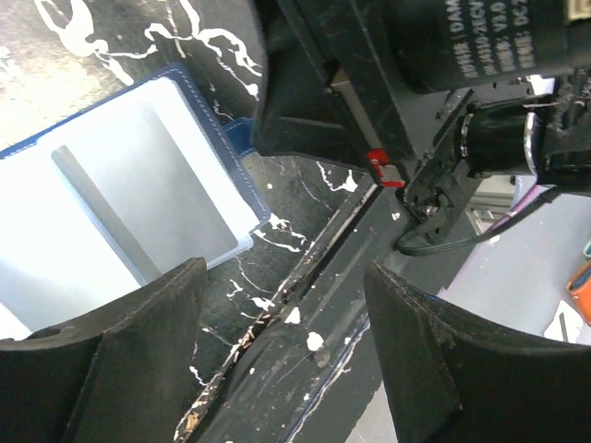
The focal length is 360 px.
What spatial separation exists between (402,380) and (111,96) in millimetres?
182

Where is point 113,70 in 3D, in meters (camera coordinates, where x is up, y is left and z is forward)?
(0.078, 0.089, 0.181)

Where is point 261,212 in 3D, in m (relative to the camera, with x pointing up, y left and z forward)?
(0.007, 0.017, 0.223)

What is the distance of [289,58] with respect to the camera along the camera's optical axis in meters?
0.134

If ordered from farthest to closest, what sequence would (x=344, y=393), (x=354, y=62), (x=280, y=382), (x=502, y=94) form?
(x=502, y=94) → (x=344, y=393) → (x=280, y=382) → (x=354, y=62)

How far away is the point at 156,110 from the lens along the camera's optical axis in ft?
0.564

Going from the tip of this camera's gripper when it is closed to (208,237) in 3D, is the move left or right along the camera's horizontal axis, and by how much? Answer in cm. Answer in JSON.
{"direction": "left", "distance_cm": 4.1}

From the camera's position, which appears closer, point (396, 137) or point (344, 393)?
point (396, 137)

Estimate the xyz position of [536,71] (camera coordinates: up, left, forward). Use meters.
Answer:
(0.039, -0.063, 0.091)

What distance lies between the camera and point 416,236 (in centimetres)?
30.4

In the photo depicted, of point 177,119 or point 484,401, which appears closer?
point 484,401

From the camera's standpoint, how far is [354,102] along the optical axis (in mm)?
113

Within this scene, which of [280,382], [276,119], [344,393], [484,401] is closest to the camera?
[484,401]

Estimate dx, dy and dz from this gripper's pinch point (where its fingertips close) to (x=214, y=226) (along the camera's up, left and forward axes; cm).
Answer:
(1.7, 3.7, 4.1)

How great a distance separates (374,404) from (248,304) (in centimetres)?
16.1

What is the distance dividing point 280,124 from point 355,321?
0.181 meters

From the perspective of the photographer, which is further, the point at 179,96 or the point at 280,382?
the point at 280,382

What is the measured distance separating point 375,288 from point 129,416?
85 millimetres

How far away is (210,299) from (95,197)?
0.089 meters

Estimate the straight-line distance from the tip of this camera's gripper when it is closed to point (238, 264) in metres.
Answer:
0.086

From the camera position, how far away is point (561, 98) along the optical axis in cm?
23.4

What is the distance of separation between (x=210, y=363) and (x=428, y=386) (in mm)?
175

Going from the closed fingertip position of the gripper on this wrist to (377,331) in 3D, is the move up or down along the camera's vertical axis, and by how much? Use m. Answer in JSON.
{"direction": "down", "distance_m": 0.019}

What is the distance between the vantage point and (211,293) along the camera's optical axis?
22.3cm

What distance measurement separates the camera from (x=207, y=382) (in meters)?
0.228

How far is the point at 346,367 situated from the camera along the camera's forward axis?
0.937ft

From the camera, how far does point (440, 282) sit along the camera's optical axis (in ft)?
1.093
